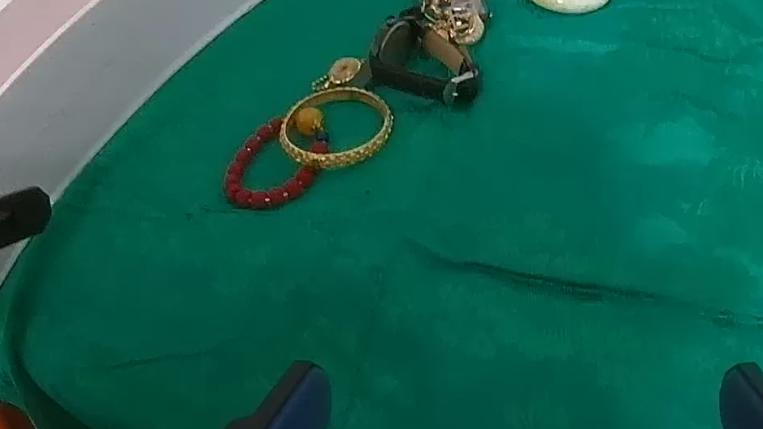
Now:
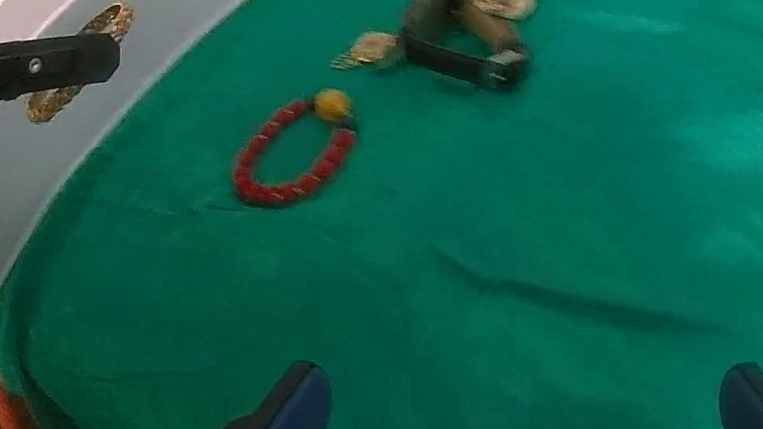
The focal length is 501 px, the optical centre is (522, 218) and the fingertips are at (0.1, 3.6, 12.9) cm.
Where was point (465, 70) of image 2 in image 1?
[426, 89]
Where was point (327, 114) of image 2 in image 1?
[306, 129]
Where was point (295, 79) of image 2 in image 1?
[275, 99]
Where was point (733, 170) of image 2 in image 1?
[663, 167]
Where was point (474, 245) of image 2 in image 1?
[439, 234]
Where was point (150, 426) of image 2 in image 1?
[150, 413]
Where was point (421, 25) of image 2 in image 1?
[388, 51]
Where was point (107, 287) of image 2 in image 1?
[107, 286]
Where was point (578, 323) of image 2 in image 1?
[531, 294]
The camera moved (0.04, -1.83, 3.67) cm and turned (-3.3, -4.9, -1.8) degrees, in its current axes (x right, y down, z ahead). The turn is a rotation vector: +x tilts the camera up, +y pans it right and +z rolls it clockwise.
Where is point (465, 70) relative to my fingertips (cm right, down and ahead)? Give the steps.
Match in image 1: (426, 89)
Lens distortion: small
With the camera's turn undone = (426, 89) rotated by (3.3, 4.9, 1.8) degrees = (473, 57)
Disparity in y = 57 - 70 = -13 px
Pixels from centre = 57 - 218 = -161 px
Depth = (focal length * move down - pixels from centre * move ahead) / disparity = (501 * (-1.83) - (-161) * 3.67) / (-13) = (-916.83 - (-590.87)) / (-13) = -325.96 / (-13) = 25.1 cm
Right of the camera ~ -3.0 cm
Down from the camera ~ -7.7 cm
Offset = (right, down, depth) - fingertips = (-3.0, -7.7, 25.1) - (0.1, 3.6, 12.9) = (-3.1, -11.3, 12.2) cm
Would closing now pinch that exact spot? no
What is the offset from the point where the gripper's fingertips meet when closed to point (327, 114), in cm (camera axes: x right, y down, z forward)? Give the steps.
Match in image 1: (306, 129)
Lens distortion: too large to triangulate
Estimated depth ~ 24.8 cm
Right of the camera ~ -10.3 cm
Down from the camera ~ -5.5 cm
Offset = (right, down, depth) - fingertips = (-10.3, -5.5, 24.8) - (0.1, 3.6, 12.9) = (-10.4, -9.1, 11.9) cm
Would closing now pinch that exact spot? no
